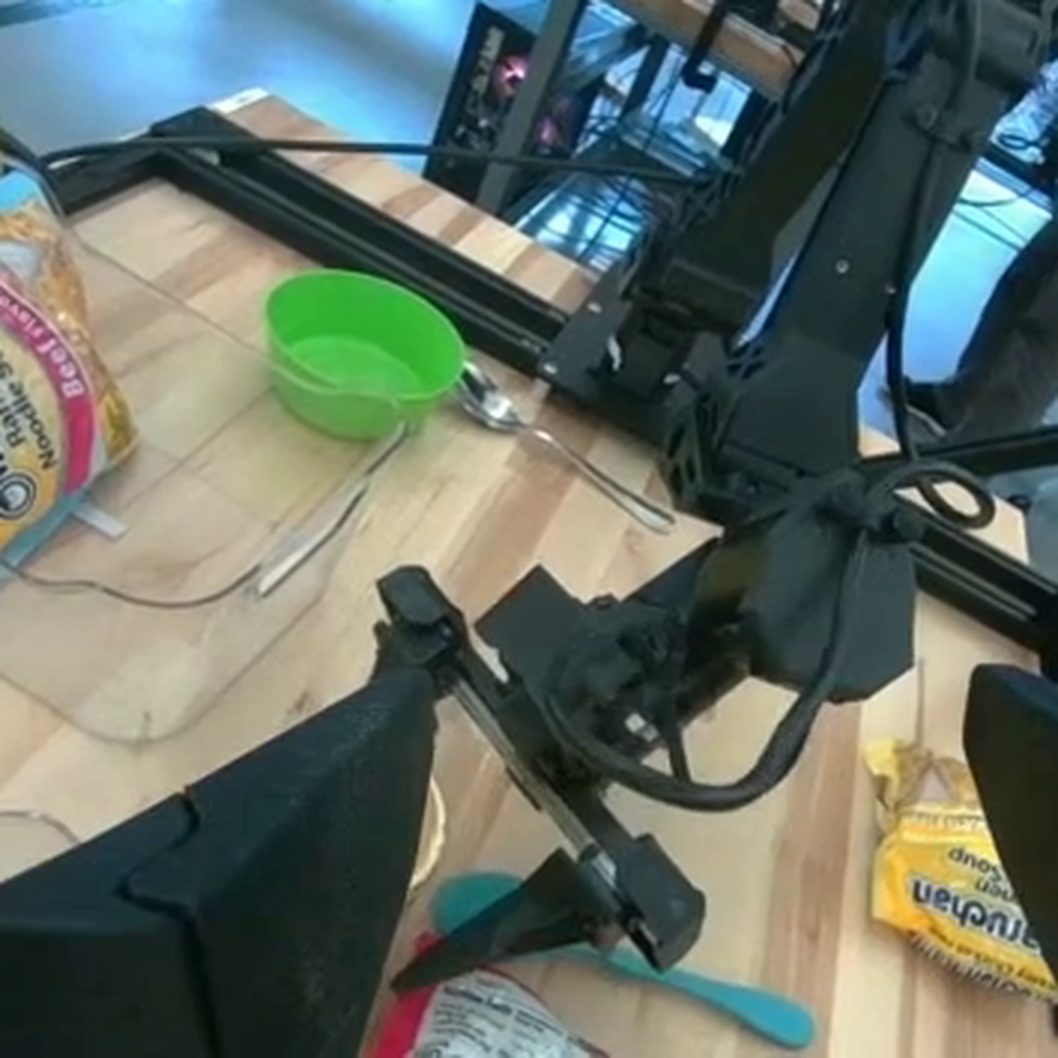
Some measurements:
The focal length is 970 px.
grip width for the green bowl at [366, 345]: 11.7cm
